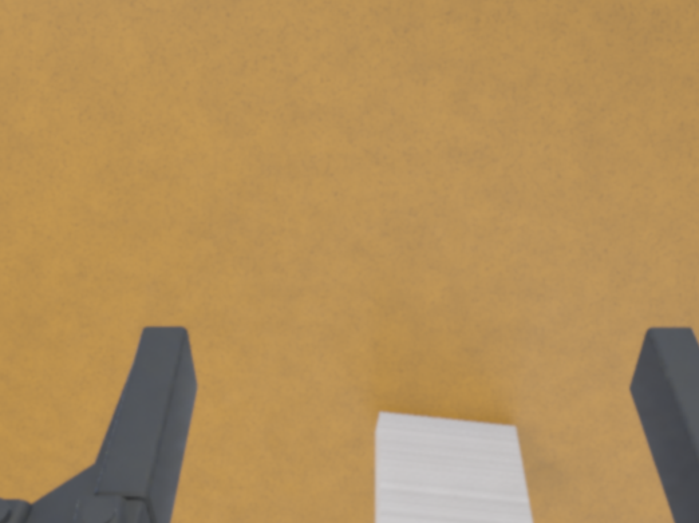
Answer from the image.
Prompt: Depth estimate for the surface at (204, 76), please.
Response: Estimated at 124.0 centimeters.

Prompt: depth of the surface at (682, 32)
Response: Approximately 118.1 centimeters.

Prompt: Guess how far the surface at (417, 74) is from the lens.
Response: 122.9 centimeters.

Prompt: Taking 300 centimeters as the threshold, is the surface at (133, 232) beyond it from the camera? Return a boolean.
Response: false

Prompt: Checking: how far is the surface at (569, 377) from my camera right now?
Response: Close to 159.4 centimeters.

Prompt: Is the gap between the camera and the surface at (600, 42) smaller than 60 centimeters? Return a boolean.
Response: false

